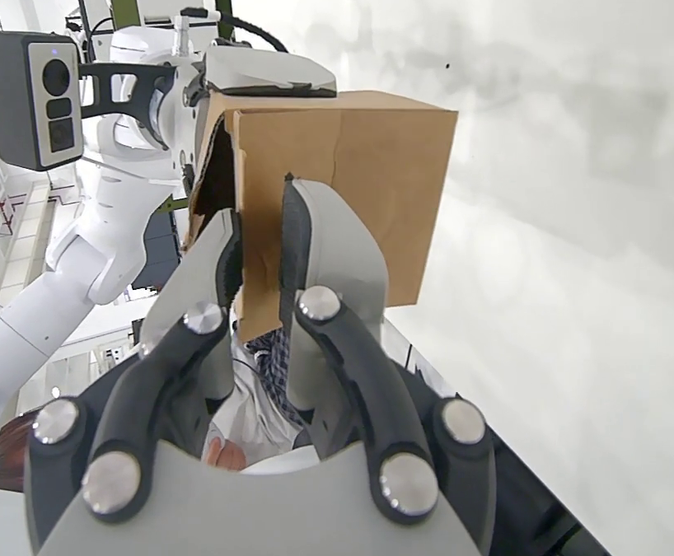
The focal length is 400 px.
Seen from the camera, of point <53, 428> and point <663, 548> the further one is point <663, 548>.
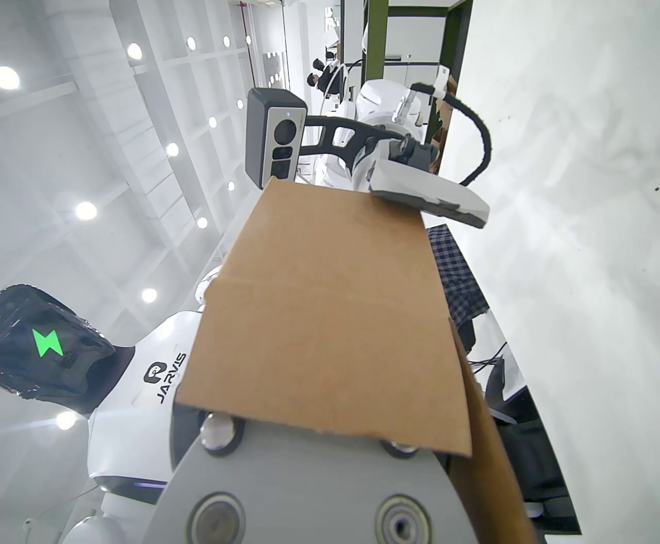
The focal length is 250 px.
Seen from the camera, of point <279, 62> and point <130, 24> the further one is point <279, 62>.
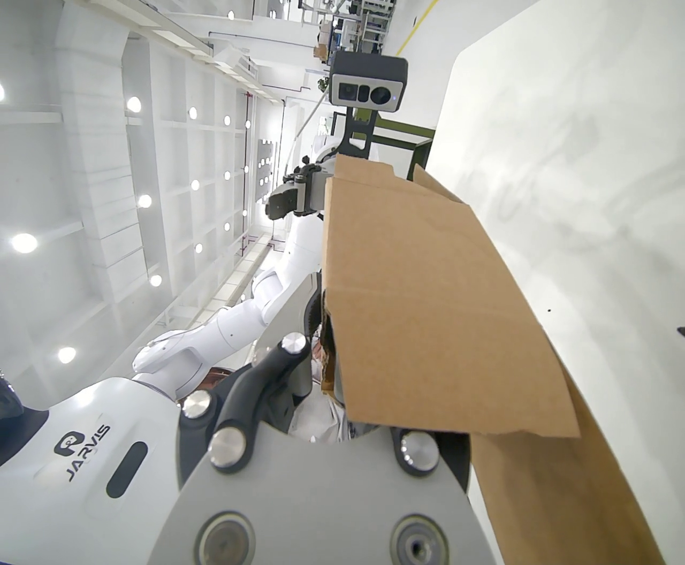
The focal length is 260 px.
Seen from the camera, of point <215, 201> and point <106, 167> the further one is point <215, 201>.
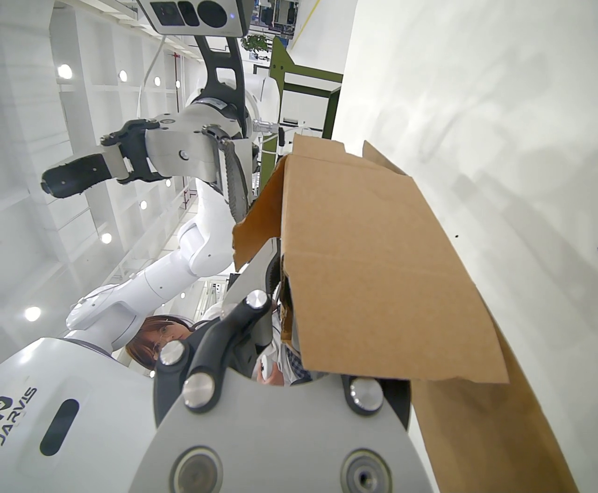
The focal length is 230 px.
Seen from the camera, of point <373, 134> and point <164, 98> the further one is point <164, 98>.
